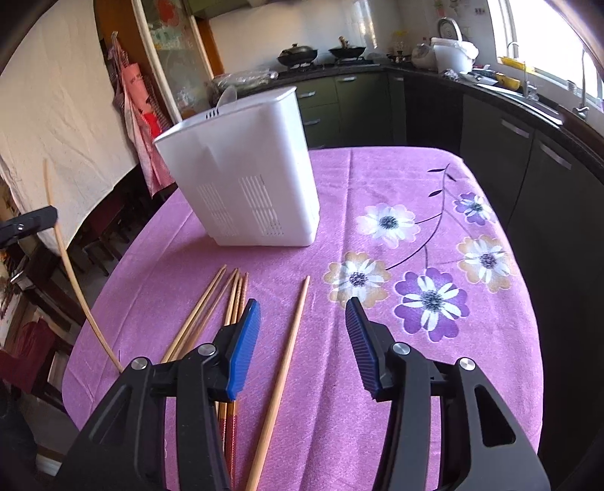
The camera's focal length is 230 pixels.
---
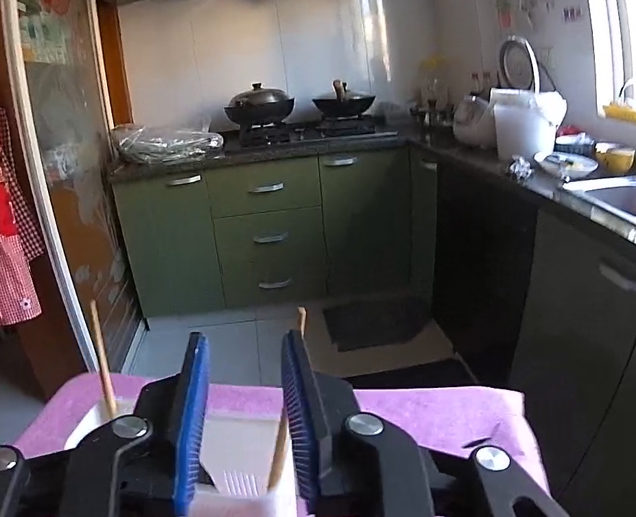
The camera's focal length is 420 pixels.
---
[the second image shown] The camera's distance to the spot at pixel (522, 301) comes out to 42.1 inches.
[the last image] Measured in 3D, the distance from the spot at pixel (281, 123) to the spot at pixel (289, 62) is 14.0 inches.
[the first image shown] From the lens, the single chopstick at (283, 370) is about 6.5 inches away.
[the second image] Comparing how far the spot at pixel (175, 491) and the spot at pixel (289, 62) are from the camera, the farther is the spot at pixel (289, 62).
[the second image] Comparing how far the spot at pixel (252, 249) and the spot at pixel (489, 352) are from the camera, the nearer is the spot at pixel (489, 352).
